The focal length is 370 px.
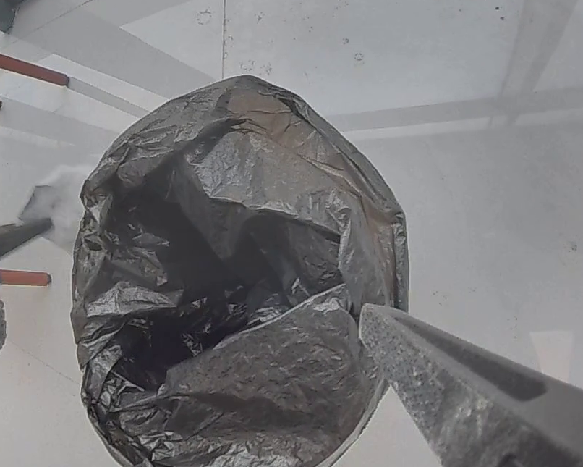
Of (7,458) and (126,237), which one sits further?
(7,458)

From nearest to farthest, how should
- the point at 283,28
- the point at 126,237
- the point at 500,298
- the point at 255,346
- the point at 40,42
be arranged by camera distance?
the point at 255,346 < the point at 126,237 < the point at 500,298 < the point at 283,28 < the point at 40,42

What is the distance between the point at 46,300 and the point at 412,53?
0.758 meters

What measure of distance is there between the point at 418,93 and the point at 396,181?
0.325 ft

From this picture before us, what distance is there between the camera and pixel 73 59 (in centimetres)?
63.8

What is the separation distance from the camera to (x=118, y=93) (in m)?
0.578

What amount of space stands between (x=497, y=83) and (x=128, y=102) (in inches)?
21.45

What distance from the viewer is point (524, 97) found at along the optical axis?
0.359 m

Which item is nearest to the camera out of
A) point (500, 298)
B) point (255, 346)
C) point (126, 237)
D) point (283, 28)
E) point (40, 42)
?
point (255, 346)

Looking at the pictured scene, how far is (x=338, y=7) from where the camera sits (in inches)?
16.85

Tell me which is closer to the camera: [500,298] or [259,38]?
[500,298]

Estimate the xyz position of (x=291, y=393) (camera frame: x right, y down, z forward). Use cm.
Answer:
(0.2, 8.2, 19.8)

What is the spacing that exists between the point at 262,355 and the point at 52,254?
64.7 centimetres

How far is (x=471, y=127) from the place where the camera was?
382 millimetres

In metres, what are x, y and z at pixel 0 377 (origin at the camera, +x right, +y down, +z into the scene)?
(-0.664, 0.398, 0.740)

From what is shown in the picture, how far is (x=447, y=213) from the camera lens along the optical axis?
397mm

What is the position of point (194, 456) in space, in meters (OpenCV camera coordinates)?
(-0.052, 0.144, 0.227)

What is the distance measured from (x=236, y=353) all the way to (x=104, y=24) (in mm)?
698

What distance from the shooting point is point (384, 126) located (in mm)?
418

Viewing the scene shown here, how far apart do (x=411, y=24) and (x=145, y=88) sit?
42.1cm

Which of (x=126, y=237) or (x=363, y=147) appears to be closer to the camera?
(x=126, y=237)

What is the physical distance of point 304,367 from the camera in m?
0.192

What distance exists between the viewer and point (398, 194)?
415 mm
